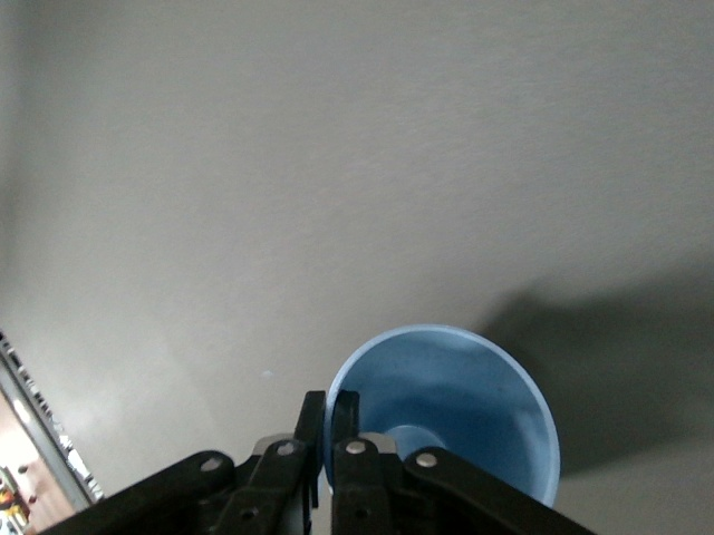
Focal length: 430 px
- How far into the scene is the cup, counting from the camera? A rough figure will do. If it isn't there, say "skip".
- 7 inches
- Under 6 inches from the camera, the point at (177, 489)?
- yes
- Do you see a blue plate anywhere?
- no
